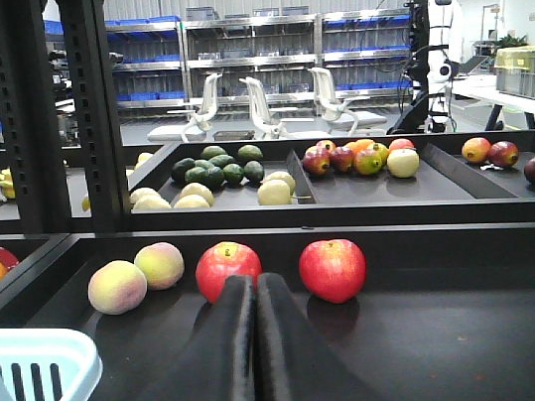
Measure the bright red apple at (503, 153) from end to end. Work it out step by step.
Actual span: about 7.1 cm
Opposite edges: (503, 141), (503, 167)
Apparent span = 167 - 141 = 26 px
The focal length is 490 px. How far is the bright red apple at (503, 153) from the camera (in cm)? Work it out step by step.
Depth = focal length * actual span / apparent span = 490 * 7.1 / 26 = 133.8 cm
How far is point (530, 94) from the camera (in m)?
2.244
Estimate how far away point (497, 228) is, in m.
0.796
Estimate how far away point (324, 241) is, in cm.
75.2
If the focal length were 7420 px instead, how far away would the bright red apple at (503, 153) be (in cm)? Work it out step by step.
Depth = focal length * actual span / apparent span = 7420 * 7.1 / 26 = 2026.2 cm
